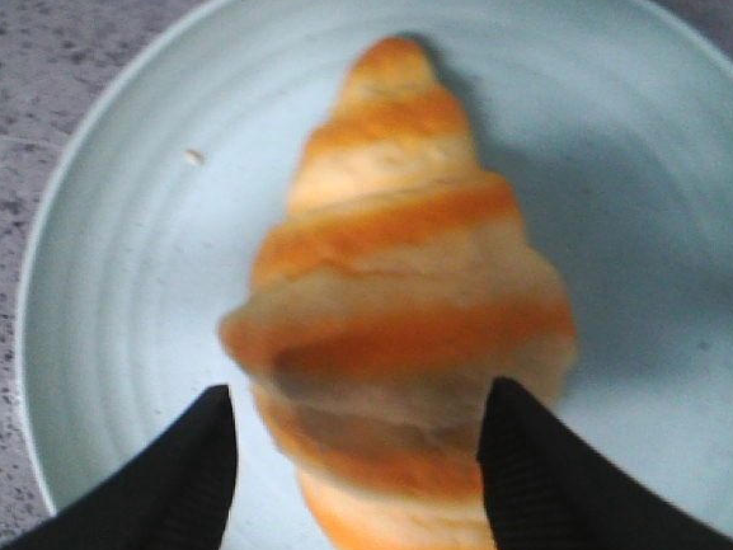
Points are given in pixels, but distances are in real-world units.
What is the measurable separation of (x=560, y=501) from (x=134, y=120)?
0.13m

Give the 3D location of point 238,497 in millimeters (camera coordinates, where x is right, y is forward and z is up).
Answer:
(-37, 183, -64)

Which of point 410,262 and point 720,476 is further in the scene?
point 720,476

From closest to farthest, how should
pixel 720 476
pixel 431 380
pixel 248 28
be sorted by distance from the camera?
1. pixel 431 380
2. pixel 248 28
3. pixel 720 476

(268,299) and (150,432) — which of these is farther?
(150,432)

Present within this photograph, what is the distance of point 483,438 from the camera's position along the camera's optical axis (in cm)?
11.4

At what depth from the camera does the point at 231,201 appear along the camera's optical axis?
0.561ft

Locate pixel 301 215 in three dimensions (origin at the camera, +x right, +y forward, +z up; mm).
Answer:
(-15, 142, 14)

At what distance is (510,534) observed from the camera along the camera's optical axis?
0.10 metres

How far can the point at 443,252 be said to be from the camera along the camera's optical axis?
0.427ft

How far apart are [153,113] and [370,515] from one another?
0.11 metres

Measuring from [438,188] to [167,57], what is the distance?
71 millimetres

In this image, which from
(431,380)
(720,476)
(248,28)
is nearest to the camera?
(431,380)

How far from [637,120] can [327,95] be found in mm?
79

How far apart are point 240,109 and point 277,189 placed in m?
0.02

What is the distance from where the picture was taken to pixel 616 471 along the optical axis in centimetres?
8.4

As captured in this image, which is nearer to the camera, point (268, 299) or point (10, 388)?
point (268, 299)

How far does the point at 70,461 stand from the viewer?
0.543 feet

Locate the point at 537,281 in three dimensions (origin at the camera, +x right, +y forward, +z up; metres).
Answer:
(0.038, 0.139, -0.001)

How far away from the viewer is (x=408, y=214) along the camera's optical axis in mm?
132

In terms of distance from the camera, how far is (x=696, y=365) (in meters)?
0.17

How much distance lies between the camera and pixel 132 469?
0.273ft
